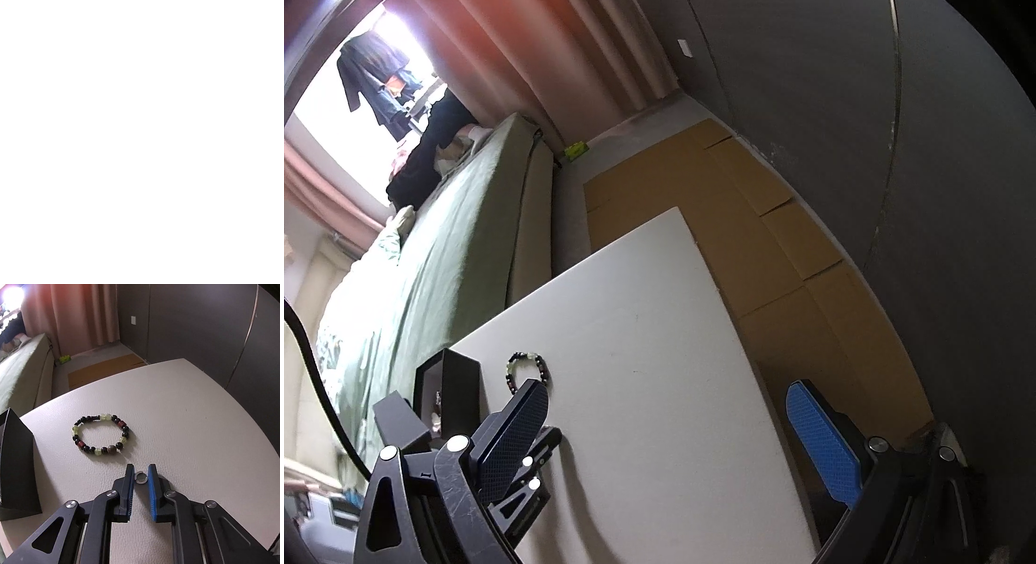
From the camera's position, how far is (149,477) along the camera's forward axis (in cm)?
10.2

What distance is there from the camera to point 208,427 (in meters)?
0.155

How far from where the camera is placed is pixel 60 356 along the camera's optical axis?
3.866 feet

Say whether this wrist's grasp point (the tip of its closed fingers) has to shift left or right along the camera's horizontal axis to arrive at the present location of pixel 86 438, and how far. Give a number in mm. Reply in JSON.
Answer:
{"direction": "left", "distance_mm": 64}

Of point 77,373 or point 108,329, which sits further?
point 108,329

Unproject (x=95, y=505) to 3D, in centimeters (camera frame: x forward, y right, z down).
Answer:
(6.2, -2.5, 4.6)

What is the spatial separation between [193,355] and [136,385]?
606mm

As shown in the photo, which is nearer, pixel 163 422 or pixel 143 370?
pixel 163 422

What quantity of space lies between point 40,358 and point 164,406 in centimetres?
92.0

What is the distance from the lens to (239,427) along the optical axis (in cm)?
15.3

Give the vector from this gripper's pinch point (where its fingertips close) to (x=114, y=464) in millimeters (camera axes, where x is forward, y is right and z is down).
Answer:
(2, -26, -3)

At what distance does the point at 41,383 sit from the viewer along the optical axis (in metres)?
0.567

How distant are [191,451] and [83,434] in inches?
5.04

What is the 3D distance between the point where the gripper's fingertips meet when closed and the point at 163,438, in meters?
0.044

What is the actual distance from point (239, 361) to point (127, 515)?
24.74 inches

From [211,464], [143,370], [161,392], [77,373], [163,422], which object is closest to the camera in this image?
[211,464]

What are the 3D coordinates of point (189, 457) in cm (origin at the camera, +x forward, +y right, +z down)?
(13.3, 5.4, 3.6)

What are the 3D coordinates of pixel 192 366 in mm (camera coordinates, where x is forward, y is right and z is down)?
(239, 106, -120)

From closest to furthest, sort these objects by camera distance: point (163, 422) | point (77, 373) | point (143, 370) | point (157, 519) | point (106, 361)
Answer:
point (157, 519) < point (163, 422) < point (143, 370) < point (77, 373) < point (106, 361)

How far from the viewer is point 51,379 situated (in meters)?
0.813

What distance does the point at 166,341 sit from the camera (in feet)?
2.493

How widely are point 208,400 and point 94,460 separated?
0.180 metres

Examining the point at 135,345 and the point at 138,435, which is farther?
the point at 135,345

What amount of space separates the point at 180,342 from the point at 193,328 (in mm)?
142

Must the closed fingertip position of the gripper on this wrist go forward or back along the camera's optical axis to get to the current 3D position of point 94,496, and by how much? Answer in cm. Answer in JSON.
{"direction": "back", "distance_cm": 1.9}

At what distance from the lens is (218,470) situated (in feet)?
0.403

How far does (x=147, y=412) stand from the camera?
0.171m
